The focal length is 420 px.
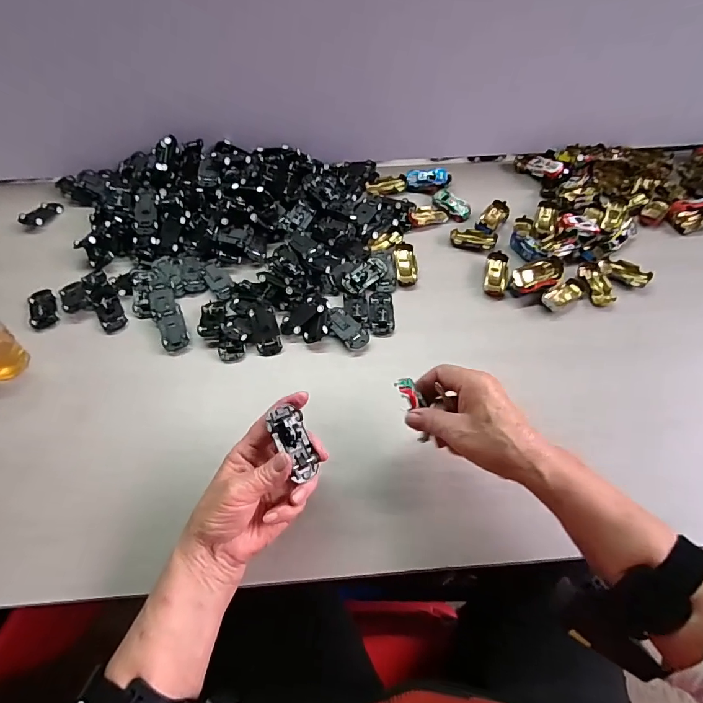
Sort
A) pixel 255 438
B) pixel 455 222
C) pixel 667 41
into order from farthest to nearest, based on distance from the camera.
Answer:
pixel 667 41 > pixel 455 222 > pixel 255 438

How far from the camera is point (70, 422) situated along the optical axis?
0.47m

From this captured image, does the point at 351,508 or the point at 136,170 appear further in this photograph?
the point at 136,170

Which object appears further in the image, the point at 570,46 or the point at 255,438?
the point at 570,46

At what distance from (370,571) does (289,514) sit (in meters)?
0.13

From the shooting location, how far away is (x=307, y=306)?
1.713 feet

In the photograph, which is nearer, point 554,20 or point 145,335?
point 145,335

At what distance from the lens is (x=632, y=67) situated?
979 millimetres

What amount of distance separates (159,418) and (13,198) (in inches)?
18.80

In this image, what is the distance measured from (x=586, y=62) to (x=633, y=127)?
0.651 feet

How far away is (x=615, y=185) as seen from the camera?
0.65 meters

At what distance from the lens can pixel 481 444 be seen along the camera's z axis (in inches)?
12.85

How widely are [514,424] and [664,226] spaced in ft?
1.60

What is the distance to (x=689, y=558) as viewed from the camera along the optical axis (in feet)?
0.95

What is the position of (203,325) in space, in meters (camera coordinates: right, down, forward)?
(-0.179, -0.031, 0.508)

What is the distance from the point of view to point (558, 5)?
38.49 inches

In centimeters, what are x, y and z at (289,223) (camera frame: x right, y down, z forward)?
(-8.7, -17.8, 58.4)

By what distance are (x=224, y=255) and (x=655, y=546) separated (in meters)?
0.54

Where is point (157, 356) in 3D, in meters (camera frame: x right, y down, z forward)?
(-0.231, 0.006, 0.500)

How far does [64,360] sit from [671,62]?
1310 mm

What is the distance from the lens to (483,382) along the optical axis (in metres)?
0.34

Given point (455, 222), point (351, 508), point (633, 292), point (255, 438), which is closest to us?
point (255, 438)

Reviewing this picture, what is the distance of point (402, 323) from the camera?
52.2 cm
